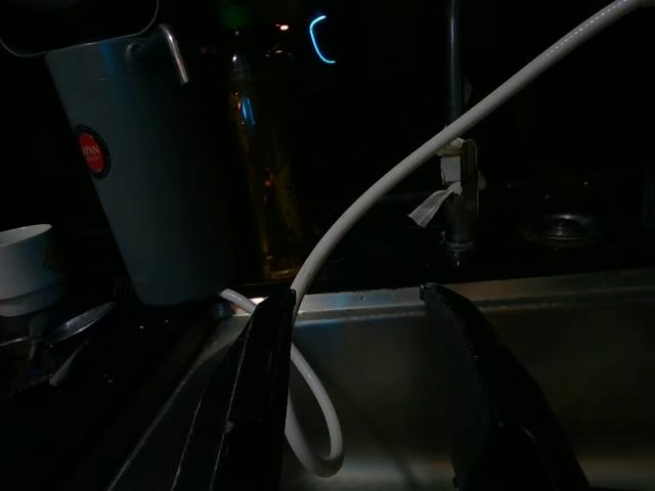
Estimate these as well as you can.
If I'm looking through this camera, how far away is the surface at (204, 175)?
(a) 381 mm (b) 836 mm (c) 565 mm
a
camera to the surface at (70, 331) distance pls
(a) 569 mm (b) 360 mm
b
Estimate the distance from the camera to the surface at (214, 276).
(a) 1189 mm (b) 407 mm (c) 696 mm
b
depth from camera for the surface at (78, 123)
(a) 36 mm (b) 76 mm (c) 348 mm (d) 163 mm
c
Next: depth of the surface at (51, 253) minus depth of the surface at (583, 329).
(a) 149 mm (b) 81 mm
b
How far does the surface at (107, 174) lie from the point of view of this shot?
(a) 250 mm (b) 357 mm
b
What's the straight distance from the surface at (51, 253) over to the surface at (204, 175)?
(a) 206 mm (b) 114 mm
a
